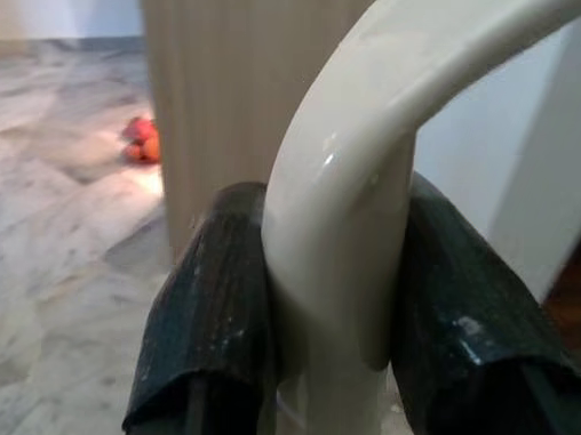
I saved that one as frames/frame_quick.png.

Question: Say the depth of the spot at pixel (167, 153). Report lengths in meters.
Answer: Somewhere near 0.951 metres.

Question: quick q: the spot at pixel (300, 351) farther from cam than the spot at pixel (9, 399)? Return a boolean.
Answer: False

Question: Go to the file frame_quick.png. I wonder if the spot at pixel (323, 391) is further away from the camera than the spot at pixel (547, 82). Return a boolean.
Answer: False

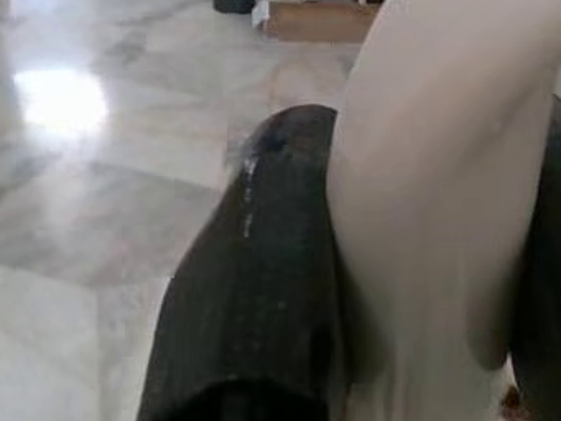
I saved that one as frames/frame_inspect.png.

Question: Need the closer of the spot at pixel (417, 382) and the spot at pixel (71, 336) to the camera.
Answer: the spot at pixel (417, 382)

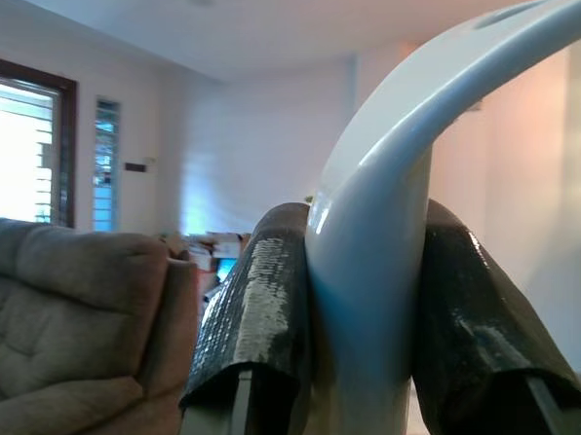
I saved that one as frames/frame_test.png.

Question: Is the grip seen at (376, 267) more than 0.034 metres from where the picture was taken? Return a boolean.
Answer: True

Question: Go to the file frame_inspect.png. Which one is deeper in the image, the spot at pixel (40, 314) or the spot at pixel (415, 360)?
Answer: I think the spot at pixel (40, 314).

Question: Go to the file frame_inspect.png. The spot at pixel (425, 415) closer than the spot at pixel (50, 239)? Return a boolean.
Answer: True

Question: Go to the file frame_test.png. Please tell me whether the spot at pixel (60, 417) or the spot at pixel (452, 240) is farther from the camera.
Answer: Farther: the spot at pixel (60, 417)

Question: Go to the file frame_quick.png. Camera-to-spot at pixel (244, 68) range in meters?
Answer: Somewhere near 0.875 metres.

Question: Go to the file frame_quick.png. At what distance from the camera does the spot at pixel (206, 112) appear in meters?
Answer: Estimated at 0.911 metres.

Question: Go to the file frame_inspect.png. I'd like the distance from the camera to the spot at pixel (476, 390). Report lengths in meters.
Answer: 0.082 metres.

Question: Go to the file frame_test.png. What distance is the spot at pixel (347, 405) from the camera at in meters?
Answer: It's about 0.076 metres away.

